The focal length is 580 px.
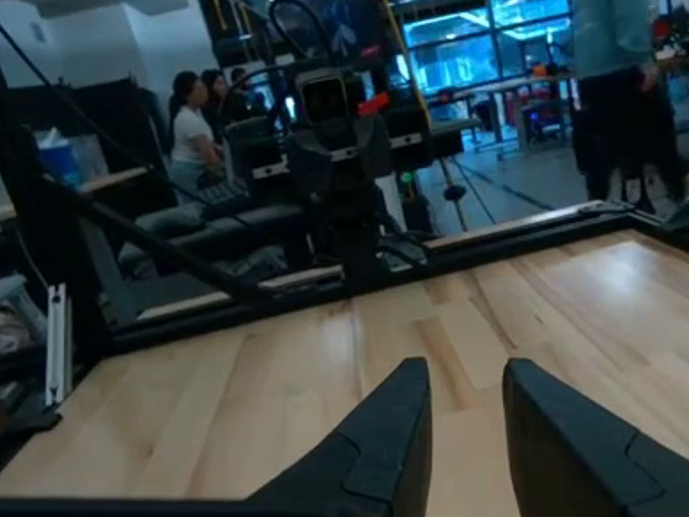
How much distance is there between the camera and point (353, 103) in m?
0.60

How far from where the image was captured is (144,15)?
4.37 meters

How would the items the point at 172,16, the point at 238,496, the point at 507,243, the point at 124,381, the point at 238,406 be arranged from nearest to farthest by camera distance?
the point at 238,496, the point at 238,406, the point at 124,381, the point at 507,243, the point at 172,16

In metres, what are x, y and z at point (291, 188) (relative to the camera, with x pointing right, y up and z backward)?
(-0.053, 0.072, -0.613)

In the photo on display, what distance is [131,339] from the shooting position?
30.47 inches

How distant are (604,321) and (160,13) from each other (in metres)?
4.57

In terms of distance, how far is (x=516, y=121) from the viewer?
4.68 meters

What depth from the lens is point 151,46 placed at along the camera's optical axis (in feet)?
14.50

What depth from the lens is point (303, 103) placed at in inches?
23.32

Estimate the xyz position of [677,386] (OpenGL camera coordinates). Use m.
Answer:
(0.238, -0.091, -0.381)

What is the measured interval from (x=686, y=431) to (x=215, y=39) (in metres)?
4.66

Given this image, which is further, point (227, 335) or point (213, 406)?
point (227, 335)

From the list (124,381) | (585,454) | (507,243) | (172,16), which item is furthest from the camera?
(172,16)

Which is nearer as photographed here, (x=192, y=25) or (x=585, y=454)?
(x=585, y=454)

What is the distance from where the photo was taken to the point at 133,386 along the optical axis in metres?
0.66

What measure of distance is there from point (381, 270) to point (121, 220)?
0.32 m

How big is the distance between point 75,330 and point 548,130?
458.4cm

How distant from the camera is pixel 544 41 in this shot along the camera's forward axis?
460.6 cm

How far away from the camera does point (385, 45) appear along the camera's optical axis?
1.19 metres

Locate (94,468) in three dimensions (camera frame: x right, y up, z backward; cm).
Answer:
(-21.0, -17.8, -50.2)

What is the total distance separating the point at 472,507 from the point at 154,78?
4611 millimetres

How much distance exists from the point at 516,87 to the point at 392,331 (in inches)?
175.41

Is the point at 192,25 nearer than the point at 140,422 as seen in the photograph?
No
